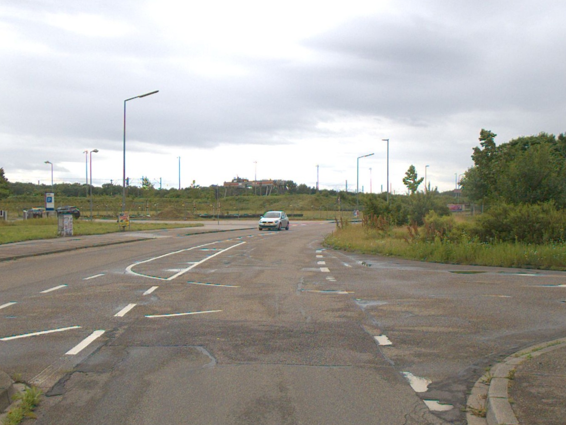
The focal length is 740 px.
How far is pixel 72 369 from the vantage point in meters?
7.32

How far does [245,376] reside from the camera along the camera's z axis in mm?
7170

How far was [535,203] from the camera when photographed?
26.5 m

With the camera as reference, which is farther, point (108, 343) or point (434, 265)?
point (434, 265)

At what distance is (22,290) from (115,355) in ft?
23.4

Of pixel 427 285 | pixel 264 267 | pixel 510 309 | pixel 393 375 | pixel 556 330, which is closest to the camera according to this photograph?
pixel 393 375

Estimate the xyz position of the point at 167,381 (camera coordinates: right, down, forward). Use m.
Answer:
(-1.10, 1.53, 6.94)

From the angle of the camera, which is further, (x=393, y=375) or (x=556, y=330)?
(x=556, y=330)

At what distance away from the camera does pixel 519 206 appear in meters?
26.2

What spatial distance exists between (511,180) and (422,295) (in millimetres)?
14889

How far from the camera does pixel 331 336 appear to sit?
382 inches

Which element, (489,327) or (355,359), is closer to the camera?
(355,359)

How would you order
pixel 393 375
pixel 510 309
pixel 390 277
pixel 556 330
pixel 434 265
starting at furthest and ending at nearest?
1. pixel 434 265
2. pixel 390 277
3. pixel 510 309
4. pixel 556 330
5. pixel 393 375

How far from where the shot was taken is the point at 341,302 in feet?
43.3

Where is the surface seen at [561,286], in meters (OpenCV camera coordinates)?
(6.01, 1.52, 16.20)

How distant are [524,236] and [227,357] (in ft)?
64.9

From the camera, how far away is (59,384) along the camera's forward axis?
22.0 feet

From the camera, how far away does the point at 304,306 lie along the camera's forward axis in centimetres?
1262

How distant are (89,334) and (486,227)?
66.8ft

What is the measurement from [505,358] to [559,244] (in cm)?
1680

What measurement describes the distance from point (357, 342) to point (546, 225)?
1849 cm

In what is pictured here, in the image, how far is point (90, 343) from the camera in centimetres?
877

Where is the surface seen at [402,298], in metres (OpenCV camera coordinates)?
(2.25, 1.54, 13.96)
